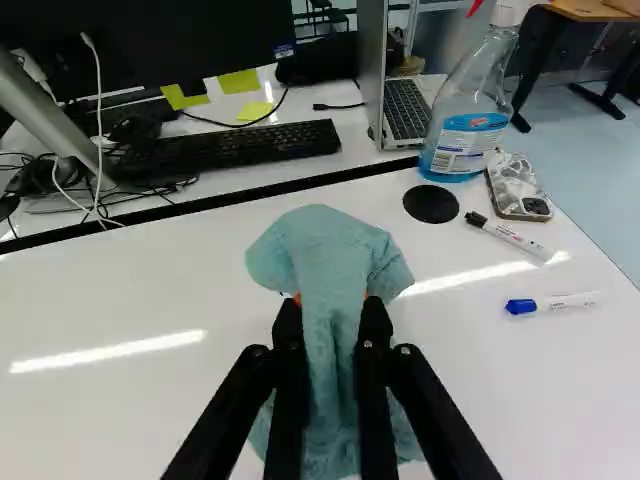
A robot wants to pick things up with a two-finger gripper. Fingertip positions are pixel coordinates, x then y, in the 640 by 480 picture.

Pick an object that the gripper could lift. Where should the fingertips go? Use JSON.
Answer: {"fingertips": [[498, 246], [510, 226]]}

